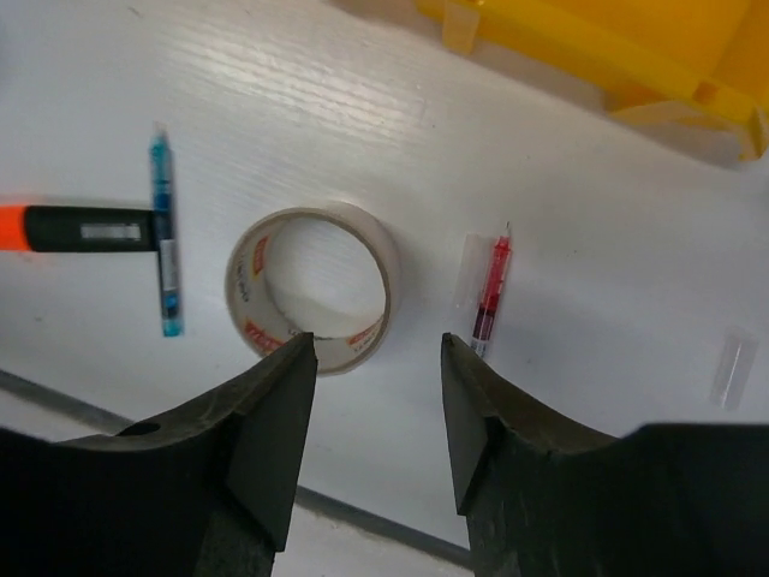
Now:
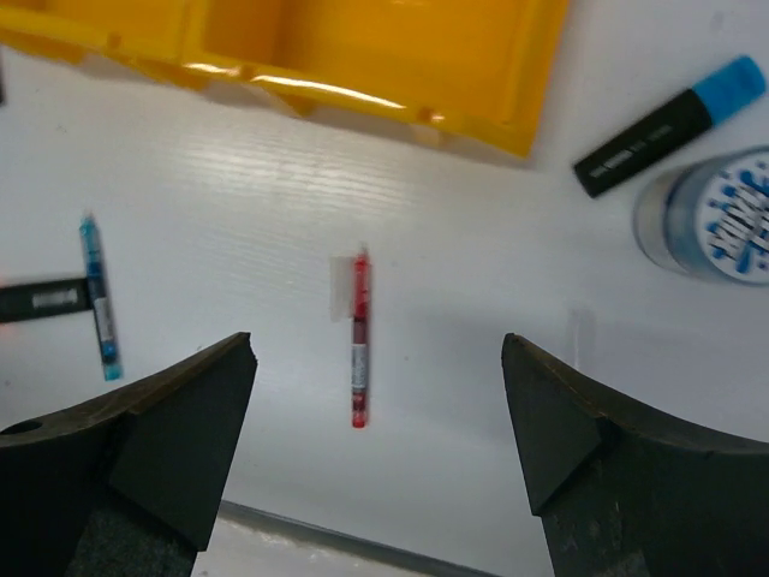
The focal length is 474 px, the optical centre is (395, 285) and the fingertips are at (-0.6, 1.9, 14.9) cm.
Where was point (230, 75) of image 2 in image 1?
out of view
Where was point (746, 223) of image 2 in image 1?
out of view
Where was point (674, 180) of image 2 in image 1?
out of view
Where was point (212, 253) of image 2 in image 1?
[317, 206]
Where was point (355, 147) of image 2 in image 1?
[523, 103]
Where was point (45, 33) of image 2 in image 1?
out of view
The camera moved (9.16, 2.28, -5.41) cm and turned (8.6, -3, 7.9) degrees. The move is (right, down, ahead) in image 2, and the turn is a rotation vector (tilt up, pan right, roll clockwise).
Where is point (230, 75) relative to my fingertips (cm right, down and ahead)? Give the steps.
Match in image 1: out of view, so can't triangulate
Estimated depth ≈ 22.5 cm
Right of the camera = (x - centre x) · depth / focal length = (230 - 395) · 22.5 / 474 = -7.8 cm
Down from the camera = (y - centre y) · depth / focal length = (75 - 285) · 22.5 / 474 = -10.0 cm
From the fingertips = (right, down, depth) - fingertips = (-7.8, -10.0, 22.5) - (-0.6, 1.9, 14.9) = (-7.2, -11.9, 7.6) cm
Would the fingertips close on that exact spot? no
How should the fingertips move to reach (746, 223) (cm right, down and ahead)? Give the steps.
Match in image 1: out of view, so can't triangulate
Estimated depth ≈ 21.1 cm
Right of the camera ≈ 15.9 cm
Down from the camera ≈ -2.8 cm
From the fingertips = (right, down, depth) - fingertips = (15.9, -2.8, 21.1) - (-0.6, 1.9, 14.9) = (16.5, -4.7, 6.2) cm
Would the fingertips close on that exact spot? no
